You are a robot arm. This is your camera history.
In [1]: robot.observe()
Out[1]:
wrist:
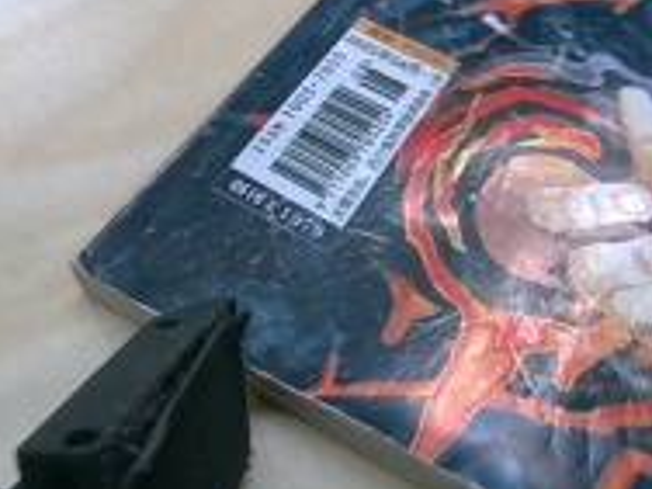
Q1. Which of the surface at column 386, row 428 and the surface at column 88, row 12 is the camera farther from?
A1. surface at column 88, row 12

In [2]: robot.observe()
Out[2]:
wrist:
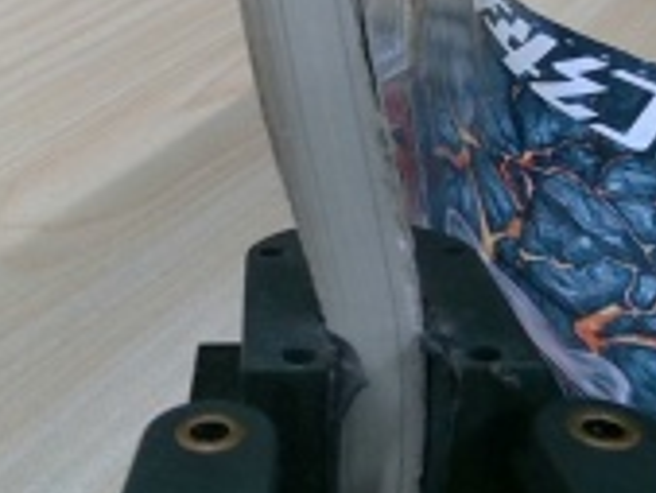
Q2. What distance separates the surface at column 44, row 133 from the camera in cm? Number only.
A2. 23.4

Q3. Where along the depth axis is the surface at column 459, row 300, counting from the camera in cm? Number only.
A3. 9.0

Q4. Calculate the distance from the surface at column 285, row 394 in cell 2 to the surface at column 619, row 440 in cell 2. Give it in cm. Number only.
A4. 2.9

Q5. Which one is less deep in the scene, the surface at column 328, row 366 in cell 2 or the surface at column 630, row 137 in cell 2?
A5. surface at column 328, row 366 in cell 2

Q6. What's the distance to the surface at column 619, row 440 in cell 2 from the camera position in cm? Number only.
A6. 7.1

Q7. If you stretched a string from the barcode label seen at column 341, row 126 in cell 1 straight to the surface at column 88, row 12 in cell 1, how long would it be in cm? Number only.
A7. 5.8

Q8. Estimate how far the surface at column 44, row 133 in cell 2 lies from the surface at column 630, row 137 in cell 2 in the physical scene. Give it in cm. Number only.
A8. 18.1

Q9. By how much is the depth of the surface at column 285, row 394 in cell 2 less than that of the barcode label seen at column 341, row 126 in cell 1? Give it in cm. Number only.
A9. 3.9

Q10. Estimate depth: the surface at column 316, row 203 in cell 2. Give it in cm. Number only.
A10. 8.2

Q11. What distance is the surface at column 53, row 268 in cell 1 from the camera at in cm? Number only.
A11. 12.0

